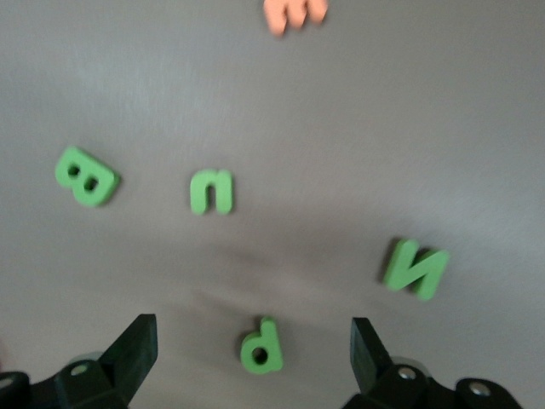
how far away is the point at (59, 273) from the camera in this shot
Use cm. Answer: Somewhere near 19.9 centimeters.
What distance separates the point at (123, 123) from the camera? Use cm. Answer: It's 19.1 centimeters away.
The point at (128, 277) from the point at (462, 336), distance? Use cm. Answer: Best guess: 21.6 centimeters.
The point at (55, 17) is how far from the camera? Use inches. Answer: The camera is 7.2 inches from the point at (55, 17).
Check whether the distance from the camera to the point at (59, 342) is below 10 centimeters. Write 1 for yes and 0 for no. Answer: 0
